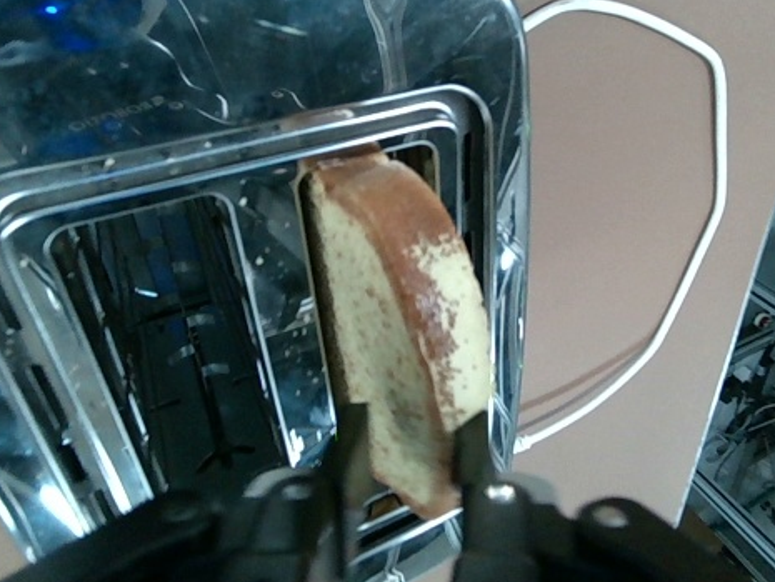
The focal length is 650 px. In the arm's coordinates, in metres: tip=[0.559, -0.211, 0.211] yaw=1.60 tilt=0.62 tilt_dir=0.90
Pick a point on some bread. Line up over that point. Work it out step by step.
Bread: pixel (400, 306)
Going straight down, the gripper lands at: (417, 444)
Offset right in the picture ≈ -0.005 m
Offset up in the picture ≈ 0.050 m
Picture right, in the arm's axes = (cos(yaw), sin(yaw)) = (cos(1.60), sin(1.60)) = (-0.029, 1.000)
Picture up, in the arm's axes = (-sin(yaw), cos(yaw)) = (-1.000, -0.029)
Move = offset right * picture right + offset up * picture up = -0.005 * (-0.029, 1.000) + 0.050 * (-1.000, -0.029) = (-0.050, -0.006) m
Target = tip + move = (0.559, -0.211) + (-0.050, -0.006) = (0.509, -0.217) m
Distance to move = sqrt((-0.050)^2 + (-0.006)^2) = 0.050 m
Lined up already (within 0.02 m)? 0.050 >= 0.02, so no
